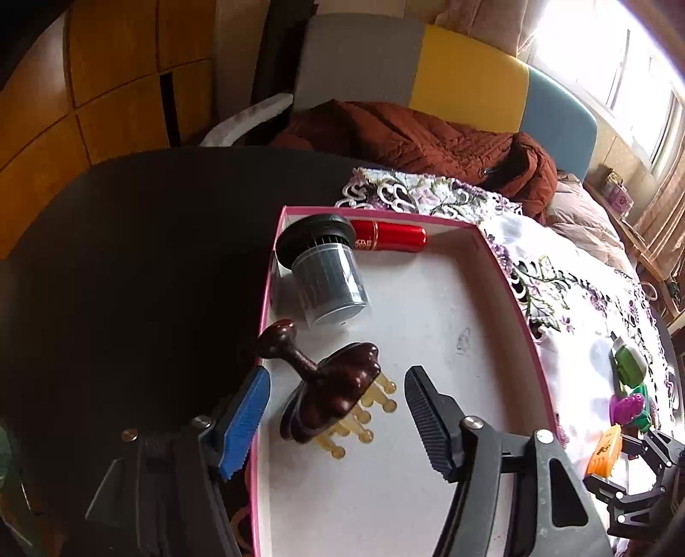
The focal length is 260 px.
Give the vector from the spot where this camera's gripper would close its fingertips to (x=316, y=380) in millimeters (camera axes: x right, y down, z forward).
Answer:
(-9, 0, -20)

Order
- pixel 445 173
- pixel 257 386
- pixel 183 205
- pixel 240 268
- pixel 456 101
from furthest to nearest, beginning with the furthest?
pixel 456 101, pixel 445 173, pixel 183 205, pixel 240 268, pixel 257 386

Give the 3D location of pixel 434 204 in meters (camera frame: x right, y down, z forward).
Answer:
(0.115, -0.112, 0.281)

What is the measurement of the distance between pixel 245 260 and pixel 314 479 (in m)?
0.17

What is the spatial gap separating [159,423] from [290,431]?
102 millimetres

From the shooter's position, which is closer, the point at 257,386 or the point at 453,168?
the point at 257,386

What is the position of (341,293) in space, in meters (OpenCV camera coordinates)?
(0.003, -0.004, 0.150)

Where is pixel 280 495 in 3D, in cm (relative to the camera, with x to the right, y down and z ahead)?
(-3.1, 10.8, 11.4)

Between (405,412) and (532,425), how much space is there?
0.333 ft

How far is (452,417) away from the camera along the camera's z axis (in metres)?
0.08

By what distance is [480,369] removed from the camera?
16.9cm

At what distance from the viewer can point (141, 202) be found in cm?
25.9

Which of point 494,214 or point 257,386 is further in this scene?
point 494,214

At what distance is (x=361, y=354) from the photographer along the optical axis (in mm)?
112

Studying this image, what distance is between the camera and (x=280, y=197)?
27.0 cm

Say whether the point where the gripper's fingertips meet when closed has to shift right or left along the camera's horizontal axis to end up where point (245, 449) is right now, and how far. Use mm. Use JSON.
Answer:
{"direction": "left", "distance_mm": 32}

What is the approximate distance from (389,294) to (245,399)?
0.14 m

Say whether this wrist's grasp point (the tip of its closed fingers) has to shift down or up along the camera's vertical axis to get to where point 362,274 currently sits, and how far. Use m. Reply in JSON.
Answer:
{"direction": "up", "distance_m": 0.055}

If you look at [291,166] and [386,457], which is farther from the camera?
[291,166]

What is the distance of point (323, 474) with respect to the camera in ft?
0.41

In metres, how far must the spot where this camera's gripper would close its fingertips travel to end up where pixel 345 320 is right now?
0.04

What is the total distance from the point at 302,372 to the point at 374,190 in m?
0.23

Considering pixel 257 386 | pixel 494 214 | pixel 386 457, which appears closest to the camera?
pixel 257 386

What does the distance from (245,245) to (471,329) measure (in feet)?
0.67

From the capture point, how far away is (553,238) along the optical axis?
31.4 centimetres

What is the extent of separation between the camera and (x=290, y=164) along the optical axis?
1.046ft

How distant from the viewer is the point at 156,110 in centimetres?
58.5
